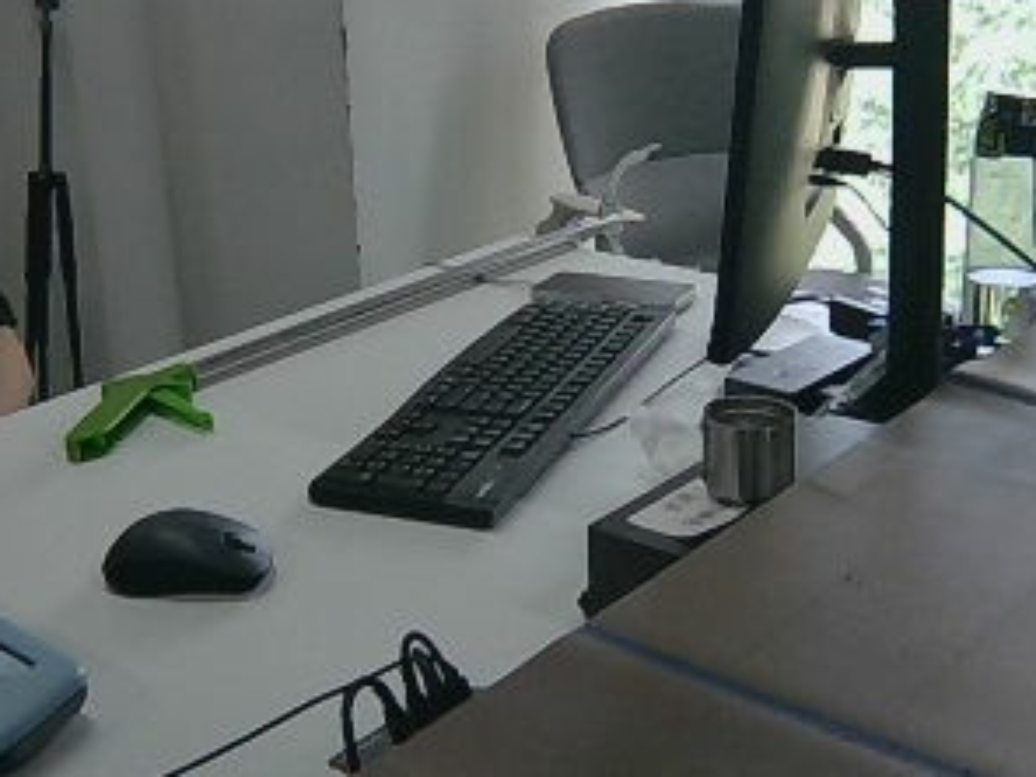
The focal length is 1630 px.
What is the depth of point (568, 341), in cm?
142.0
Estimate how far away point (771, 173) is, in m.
1.036
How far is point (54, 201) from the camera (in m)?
2.628
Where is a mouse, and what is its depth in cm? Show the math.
Pixel: (180, 551)
Opposite edges: (106, 553), (271, 553)
Size in the image = 271 − 106 = 165 px
True size ≈ 10.4 cm
Depth = focal length × true size ÷ size in the image = 1630 × 10.4 ÷ 165 = 102.7 cm
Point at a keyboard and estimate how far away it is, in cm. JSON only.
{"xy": [484, 428], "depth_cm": 123.6}
